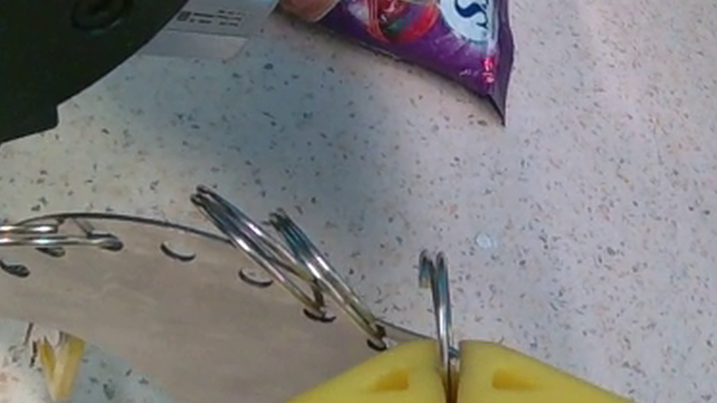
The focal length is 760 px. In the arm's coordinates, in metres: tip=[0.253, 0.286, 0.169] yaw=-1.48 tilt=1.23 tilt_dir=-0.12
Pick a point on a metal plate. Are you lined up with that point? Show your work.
Metal plate: at (233, 346)
Where the gripper would land, going straight down: below the image
Error right in the image ≈ -0.021 m
Error up in the image ≈ 0.010 m
Image right, in the arm's axes = (cos(yaw), sin(yaw)) = (cos(-1.48), sin(-1.48)) = (0.091, -0.996)
Image up, in the arm's axes = (-sin(yaw), cos(yaw)) = (0.996, 0.091)
Move = error right * image right + error up * image up = -0.021 * (0.091, -0.996) + 0.010 * (0.996, 0.091) = (0.008, 0.022) m
Target = tip + move = (0.253, 0.286) + (0.008, 0.022) = (0.261, 0.308) m
Length of the move = sqrt(0.008^2 + 0.022^2) = 0.023 m
Lined up (within 0.02 m)? 0.023 >= 0.02, so no
